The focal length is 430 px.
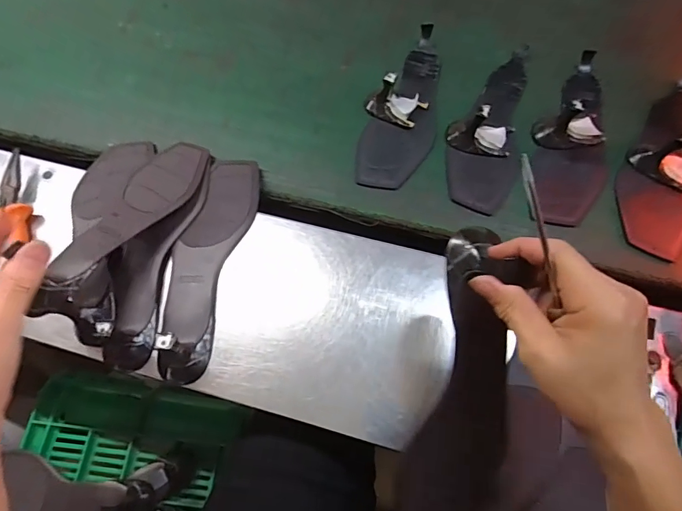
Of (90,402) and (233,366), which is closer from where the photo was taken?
(233,366)

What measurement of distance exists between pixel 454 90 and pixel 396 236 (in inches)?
9.11

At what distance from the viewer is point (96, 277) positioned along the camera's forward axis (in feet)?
1.421

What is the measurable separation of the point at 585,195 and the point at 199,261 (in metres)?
0.448

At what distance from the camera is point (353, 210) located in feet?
1.640

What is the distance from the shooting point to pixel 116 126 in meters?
0.568

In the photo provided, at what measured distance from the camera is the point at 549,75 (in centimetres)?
55.9

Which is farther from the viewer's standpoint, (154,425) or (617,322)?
(154,425)

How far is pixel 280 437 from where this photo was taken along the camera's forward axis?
43.2 cm

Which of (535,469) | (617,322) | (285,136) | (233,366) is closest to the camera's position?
(617,322)

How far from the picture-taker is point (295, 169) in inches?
20.98

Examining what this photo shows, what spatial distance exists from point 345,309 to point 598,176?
348 mm

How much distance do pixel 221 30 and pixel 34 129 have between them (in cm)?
28.6

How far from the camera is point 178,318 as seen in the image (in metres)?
0.433

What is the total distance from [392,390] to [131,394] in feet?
1.462

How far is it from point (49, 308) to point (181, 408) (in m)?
0.314

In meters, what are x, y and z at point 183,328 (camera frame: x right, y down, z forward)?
(-0.155, 0.072, 0.426)

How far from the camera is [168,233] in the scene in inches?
18.70

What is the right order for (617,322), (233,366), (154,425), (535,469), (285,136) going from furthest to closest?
(154,425) → (285,136) → (233,366) → (535,469) → (617,322)

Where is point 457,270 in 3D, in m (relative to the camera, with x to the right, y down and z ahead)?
(0.087, 0.011, 0.313)

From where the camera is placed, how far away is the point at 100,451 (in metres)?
0.612

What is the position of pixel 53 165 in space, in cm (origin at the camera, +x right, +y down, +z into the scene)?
(-35.3, -11.1, 53.8)

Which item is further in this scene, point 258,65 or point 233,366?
point 258,65
